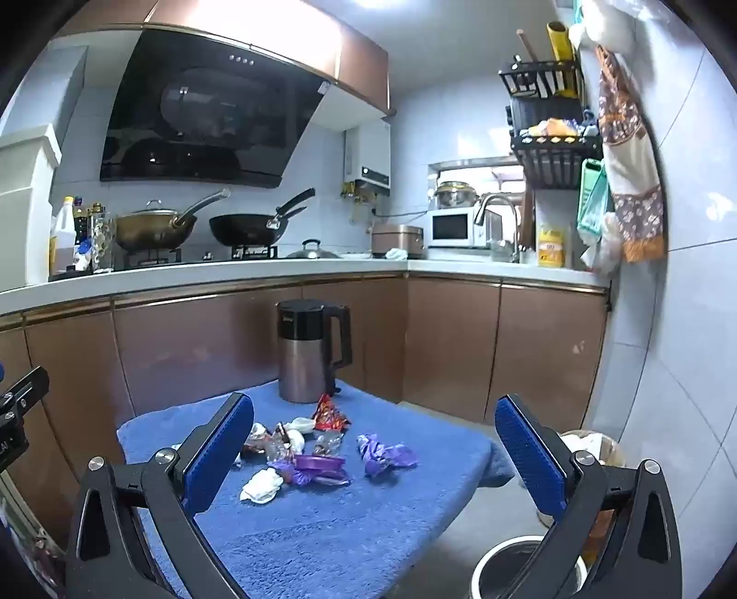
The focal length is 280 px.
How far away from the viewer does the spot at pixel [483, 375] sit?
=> about 115.1 cm
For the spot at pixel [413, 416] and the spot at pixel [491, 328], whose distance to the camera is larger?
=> the spot at pixel [491, 328]
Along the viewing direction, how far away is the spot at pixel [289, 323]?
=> about 64.8 cm
